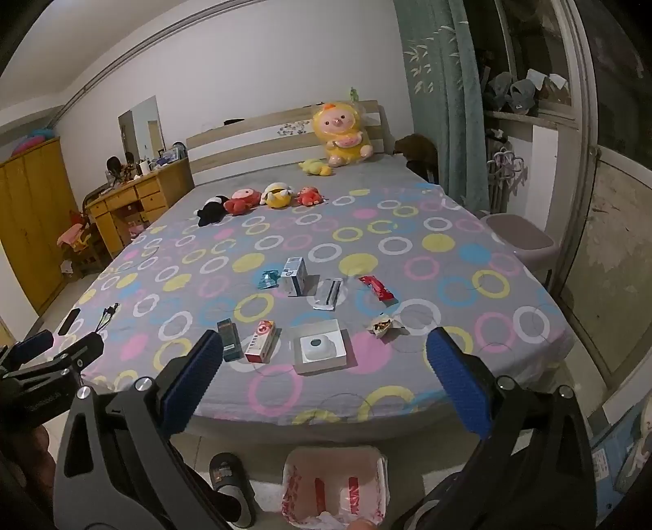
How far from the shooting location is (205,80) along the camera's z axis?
1654 mm

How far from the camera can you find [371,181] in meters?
1.337

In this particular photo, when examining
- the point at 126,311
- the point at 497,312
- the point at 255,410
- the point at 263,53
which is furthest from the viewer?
the point at 263,53

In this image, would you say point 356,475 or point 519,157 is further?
point 519,157

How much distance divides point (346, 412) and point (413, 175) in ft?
4.322

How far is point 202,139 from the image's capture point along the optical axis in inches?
74.54

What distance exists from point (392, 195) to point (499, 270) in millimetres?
655

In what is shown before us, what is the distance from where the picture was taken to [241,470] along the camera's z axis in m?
0.572

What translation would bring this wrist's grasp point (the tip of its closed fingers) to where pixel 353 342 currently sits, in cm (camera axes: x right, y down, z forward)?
(5.1, 12.0, 33.9)

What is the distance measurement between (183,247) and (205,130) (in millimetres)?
1552

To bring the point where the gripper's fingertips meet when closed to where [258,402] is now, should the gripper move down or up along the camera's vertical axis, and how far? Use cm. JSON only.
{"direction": "down", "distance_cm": 21.2}

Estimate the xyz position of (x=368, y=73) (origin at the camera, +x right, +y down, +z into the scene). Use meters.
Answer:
(0.349, -1.579, 1.659)

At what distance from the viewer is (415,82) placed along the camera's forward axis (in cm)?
152.9

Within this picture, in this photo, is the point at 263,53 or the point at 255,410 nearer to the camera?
the point at 255,410

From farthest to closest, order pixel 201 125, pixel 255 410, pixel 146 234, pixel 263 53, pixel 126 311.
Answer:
pixel 201 125, pixel 263 53, pixel 146 234, pixel 126 311, pixel 255 410

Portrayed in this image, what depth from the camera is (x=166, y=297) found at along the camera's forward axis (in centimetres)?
67.8

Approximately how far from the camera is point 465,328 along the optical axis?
1.443 feet

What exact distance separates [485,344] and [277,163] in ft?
6.726

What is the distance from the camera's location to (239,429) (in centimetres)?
39.2

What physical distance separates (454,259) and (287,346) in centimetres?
49.5

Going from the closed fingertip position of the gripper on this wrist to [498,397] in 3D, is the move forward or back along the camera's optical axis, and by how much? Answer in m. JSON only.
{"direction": "back", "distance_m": 0.067}

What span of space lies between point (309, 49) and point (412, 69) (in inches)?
34.29

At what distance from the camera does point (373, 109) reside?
1786 mm

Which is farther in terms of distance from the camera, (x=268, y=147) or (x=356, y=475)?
(x=268, y=147)

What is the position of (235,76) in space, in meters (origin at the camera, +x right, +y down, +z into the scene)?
(-0.805, -1.641, 1.667)

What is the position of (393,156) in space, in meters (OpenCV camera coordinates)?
(0.513, -0.807, 1.756)

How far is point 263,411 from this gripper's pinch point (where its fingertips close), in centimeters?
35.0
